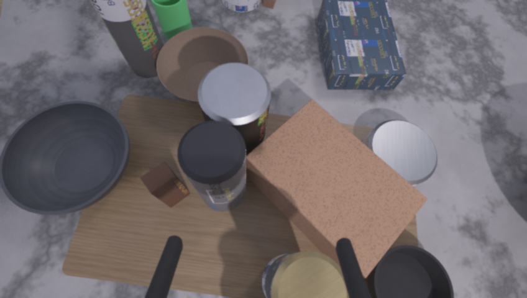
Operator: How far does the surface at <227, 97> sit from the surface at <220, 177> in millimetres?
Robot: about 77 mm
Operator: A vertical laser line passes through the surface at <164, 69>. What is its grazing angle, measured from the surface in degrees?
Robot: about 31°
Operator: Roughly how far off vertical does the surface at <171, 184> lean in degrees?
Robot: about 0°
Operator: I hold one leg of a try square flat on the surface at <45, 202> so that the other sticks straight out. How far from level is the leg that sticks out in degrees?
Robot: about 41°
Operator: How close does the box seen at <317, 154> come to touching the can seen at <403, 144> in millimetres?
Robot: about 5 mm
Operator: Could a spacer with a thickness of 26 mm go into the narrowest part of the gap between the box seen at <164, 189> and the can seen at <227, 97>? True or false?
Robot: true
